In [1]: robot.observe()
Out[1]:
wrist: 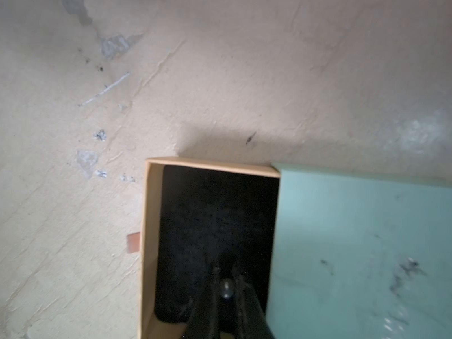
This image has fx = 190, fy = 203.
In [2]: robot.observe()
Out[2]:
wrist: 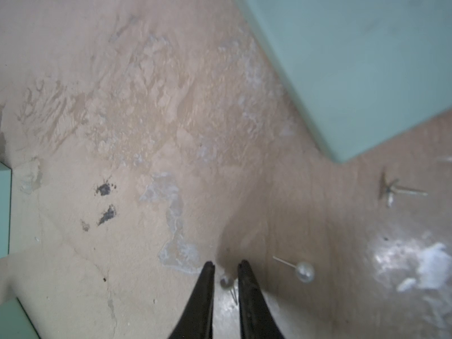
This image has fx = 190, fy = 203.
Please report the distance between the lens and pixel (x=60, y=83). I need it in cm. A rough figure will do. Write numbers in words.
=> fifteen centimetres
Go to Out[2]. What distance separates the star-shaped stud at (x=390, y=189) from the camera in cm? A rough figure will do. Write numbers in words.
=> seven centimetres
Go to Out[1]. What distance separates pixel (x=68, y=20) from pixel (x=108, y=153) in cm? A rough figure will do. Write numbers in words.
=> eight centimetres
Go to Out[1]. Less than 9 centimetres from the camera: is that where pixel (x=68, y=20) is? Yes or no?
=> no
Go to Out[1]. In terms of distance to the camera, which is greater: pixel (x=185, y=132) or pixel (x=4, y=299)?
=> pixel (x=4, y=299)
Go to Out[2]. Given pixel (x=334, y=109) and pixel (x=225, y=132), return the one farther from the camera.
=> pixel (x=225, y=132)
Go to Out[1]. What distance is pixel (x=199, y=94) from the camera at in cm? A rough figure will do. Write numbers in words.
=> eleven centimetres
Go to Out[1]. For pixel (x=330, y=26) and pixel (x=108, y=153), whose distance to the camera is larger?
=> pixel (x=108, y=153)
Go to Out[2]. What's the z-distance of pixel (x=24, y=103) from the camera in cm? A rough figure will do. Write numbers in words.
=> seventeen centimetres
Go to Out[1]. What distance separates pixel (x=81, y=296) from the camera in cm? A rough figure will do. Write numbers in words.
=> fourteen centimetres
